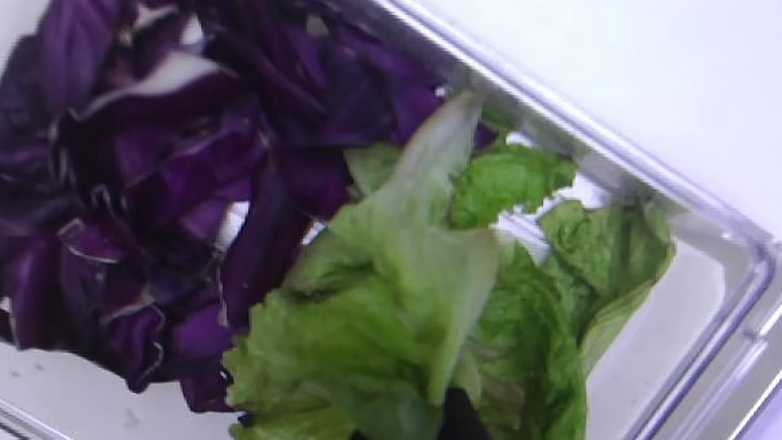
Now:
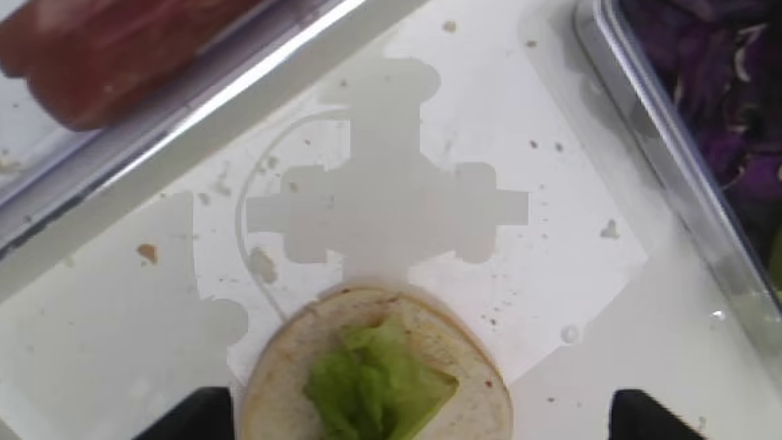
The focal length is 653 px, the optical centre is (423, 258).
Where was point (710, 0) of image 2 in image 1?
[19, 218]
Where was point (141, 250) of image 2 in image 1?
out of view
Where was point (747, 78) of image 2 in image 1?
[114, 259]
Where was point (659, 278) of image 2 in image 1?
out of view
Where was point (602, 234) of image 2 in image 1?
[123, 428]
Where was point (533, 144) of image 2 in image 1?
[11, 377]
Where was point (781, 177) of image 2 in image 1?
[223, 323]
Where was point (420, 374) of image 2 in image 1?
out of view
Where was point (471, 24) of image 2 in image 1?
out of view
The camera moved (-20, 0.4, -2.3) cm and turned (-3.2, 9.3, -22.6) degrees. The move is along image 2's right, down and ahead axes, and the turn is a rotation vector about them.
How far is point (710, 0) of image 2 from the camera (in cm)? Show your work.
In image 1: (19, 218)
Lens distortion: small
With the camera's turn undone = (19, 218) rotated by (3.2, -9.3, 22.6) degrees = (-86, -21)
Parallax in x = -86 - 710 = -796 px
Pixels from centre = -86 - 423 = -509 px
Depth = (focal length · move right - pixels from centre · move ahead) / parallax = (653 · (-20) - (-509) · (-2.3)) / (-796) = (-13060 - 1170.7) / (-796) = -14230.7 / (-796) = 17.9 cm
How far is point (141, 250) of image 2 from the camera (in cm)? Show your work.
In image 1: out of view, so can't triangulate
Depth by eye ≈ 21.1 cm
